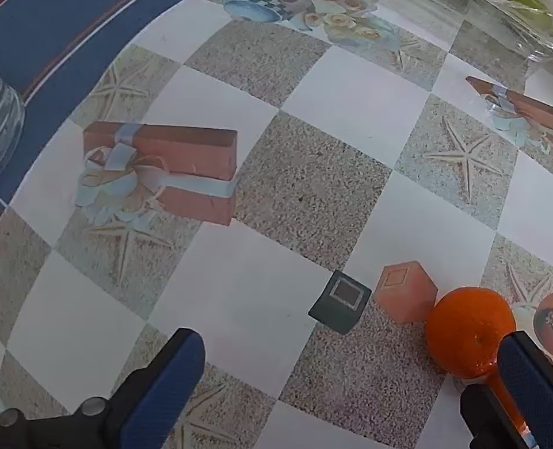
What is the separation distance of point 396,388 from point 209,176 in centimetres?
12.9

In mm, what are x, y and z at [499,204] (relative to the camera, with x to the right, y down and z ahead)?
(119, -11, 164)

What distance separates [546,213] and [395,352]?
0.125 m

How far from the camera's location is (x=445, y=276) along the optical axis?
0.498 ft

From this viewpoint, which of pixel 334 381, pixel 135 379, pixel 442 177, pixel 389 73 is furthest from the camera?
pixel 389 73

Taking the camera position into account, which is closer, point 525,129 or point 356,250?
point 356,250

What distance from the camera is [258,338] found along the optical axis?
14.3 centimetres

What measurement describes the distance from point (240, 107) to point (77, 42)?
0.152 metres

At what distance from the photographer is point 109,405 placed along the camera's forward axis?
7.3cm

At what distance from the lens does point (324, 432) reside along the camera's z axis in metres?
0.129

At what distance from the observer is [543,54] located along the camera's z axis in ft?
0.532

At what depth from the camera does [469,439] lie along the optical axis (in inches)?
4.93

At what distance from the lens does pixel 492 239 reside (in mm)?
157

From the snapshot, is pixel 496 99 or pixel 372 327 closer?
pixel 372 327

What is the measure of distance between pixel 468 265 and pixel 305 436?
0.364ft

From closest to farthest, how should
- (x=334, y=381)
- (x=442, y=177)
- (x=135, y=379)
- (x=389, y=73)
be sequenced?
(x=135, y=379) → (x=334, y=381) → (x=442, y=177) → (x=389, y=73)

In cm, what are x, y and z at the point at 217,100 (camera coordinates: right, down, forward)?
(-3.3, -6.5, 17.8)

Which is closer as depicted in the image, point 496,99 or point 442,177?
point 442,177

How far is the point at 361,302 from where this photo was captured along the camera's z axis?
14.8 cm

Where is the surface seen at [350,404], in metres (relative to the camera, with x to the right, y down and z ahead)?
(0.029, 0.076, 0.133)

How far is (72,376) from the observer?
0.134 meters

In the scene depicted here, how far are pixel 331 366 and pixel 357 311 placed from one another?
0.026m

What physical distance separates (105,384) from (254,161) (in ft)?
0.413
